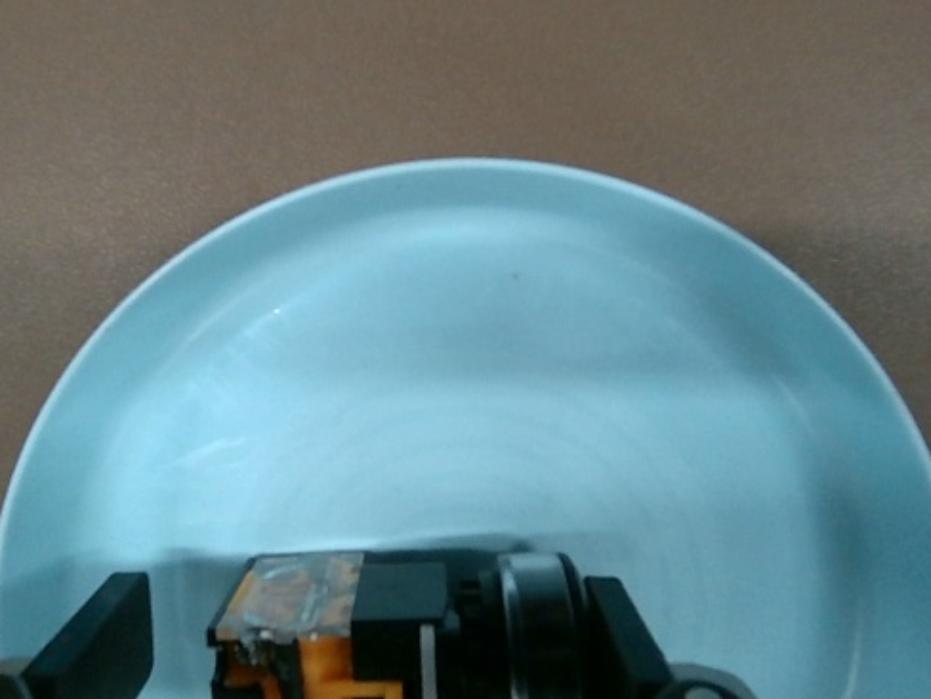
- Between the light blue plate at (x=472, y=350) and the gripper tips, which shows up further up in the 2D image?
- The light blue plate at (x=472, y=350)
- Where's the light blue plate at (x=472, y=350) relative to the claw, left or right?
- Right
